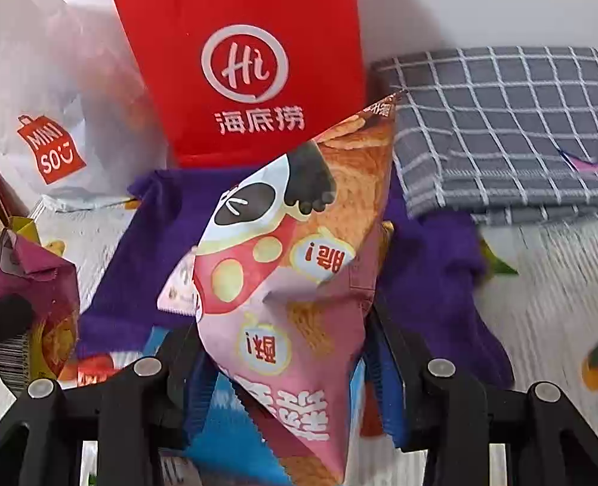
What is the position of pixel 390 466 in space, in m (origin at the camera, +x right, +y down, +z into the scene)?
(0.064, 0.160, 0.221)

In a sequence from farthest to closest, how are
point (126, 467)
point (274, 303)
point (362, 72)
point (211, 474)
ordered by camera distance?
point (362, 72) → point (211, 474) → point (274, 303) → point (126, 467)

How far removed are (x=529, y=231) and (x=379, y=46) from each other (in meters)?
0.284

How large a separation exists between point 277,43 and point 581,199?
0.335m

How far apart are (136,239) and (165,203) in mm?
58

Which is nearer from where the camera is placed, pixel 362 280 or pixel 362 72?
pixel 362 280

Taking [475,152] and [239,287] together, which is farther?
[475,152]

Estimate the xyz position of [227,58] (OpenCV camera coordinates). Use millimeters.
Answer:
(-67, -171, 310)

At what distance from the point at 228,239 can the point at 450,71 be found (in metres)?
0.417

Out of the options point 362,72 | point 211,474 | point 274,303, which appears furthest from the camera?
point 362,72

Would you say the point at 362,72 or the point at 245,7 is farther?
the point at 362,72

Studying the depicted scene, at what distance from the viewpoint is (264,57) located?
306 mm

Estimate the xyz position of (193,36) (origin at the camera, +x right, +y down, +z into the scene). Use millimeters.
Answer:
(-99, -189, 293)

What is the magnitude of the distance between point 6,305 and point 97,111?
0.294 meters

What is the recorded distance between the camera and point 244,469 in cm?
18.7

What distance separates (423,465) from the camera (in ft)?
0.708

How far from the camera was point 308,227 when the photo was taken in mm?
84

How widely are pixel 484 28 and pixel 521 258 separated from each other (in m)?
0.291

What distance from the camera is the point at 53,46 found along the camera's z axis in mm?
278

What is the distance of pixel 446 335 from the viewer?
249 mm

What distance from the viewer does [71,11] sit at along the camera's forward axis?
0.295 metres

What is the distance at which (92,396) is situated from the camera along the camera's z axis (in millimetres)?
72

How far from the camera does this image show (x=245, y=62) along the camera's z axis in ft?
1.025
